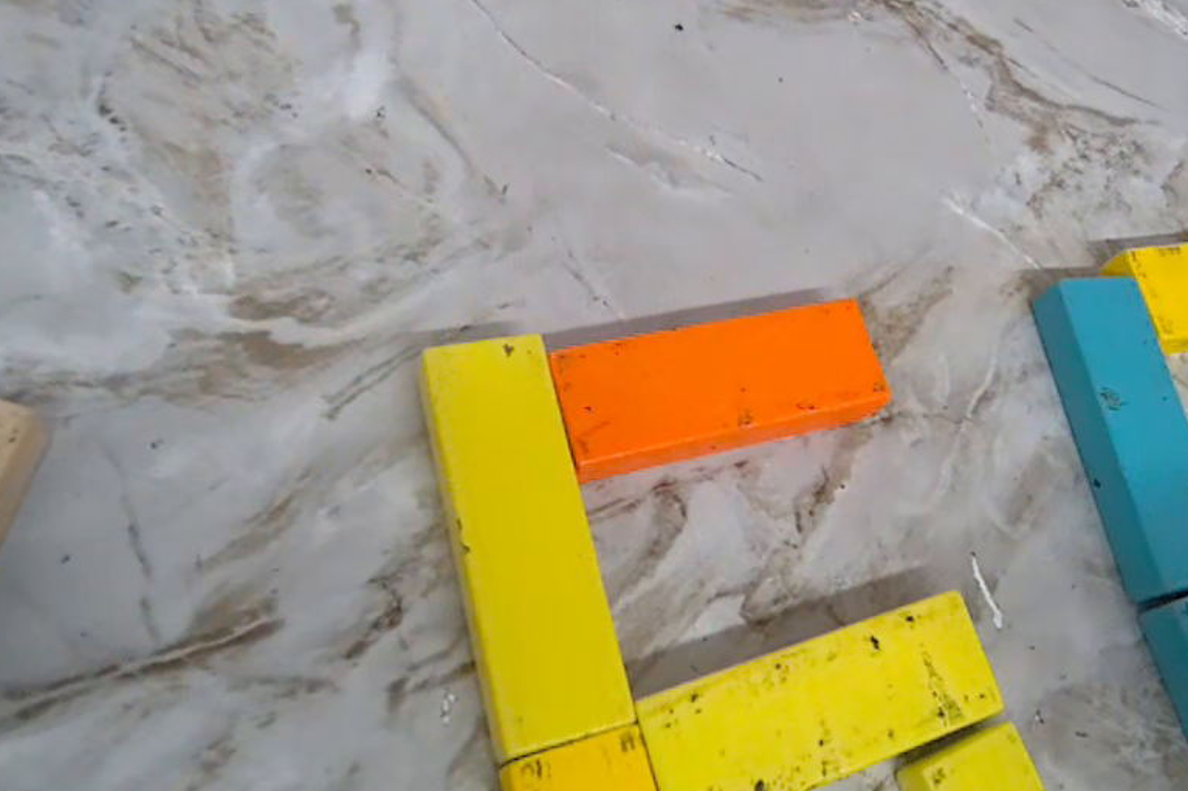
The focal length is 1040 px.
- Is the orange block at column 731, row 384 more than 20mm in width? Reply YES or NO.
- YES
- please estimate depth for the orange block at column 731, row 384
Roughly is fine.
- 26cm
